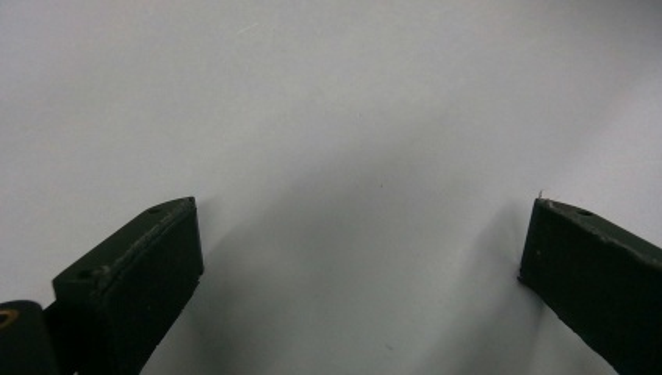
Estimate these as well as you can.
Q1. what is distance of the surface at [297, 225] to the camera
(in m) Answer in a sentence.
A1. From where the picture was taken, the surface at [297, 225] is about 0.107 m away.

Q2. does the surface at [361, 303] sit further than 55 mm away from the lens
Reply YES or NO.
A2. YES

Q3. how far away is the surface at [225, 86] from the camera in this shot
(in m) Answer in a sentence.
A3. The camera is separated from the surface at [225, 86] by 0.131 m.

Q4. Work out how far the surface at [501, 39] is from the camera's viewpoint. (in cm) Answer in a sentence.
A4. Relative to the camera, the surface at [501, 39] sits at a depth of 14.2 cm.

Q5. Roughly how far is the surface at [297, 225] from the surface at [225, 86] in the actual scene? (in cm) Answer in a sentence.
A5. Taking depth into account, the surface at [297, 225] and the surface at [225, 86] are 6.4 cm apart.

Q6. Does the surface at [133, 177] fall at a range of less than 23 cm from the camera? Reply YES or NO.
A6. YES

